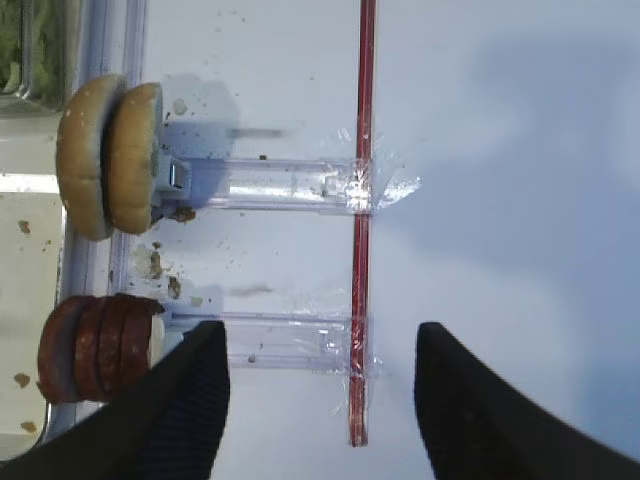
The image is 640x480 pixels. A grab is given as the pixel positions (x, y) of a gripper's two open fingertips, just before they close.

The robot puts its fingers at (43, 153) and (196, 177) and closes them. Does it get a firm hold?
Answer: Yes

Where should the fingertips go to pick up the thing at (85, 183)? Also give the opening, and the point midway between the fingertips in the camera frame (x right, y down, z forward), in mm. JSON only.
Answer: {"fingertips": [[50, 137], [187, 195]], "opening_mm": 85, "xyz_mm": [-114, -33, 273]}

